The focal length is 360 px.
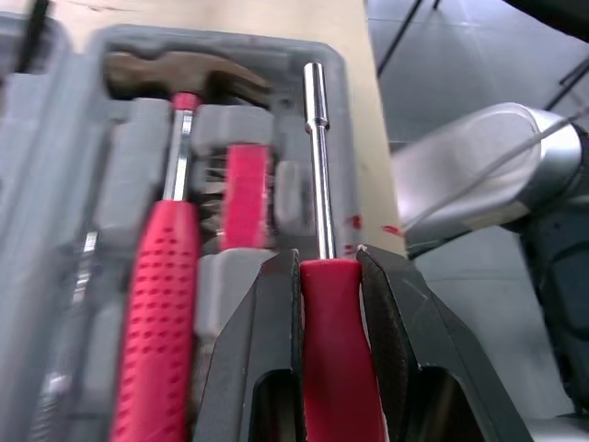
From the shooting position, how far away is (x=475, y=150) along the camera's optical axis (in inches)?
10.87

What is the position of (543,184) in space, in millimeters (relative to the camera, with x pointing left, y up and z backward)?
(-170, 27, -251)

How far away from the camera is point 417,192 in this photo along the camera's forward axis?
1.013 feet

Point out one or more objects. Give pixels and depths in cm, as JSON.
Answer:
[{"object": "steel shaft", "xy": [317, 161], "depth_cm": 12.3}]

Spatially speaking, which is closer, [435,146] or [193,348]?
[193,348]

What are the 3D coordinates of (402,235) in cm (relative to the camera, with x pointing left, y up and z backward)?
(-4.7, -0.6, -16.6)

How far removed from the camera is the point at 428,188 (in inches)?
11.84

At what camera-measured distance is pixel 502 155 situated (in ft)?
0.86

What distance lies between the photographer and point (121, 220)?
0.14 meters

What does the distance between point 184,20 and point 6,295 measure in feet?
0.54

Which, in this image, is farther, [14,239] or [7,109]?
[7,109]

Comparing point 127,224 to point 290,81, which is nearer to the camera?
point 127,224

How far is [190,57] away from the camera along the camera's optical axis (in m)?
0.17

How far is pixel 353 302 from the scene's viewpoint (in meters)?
0.09

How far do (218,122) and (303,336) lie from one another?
106mm

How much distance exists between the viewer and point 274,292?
2.97 inches

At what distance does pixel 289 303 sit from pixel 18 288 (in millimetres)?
101

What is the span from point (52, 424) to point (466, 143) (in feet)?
0.97
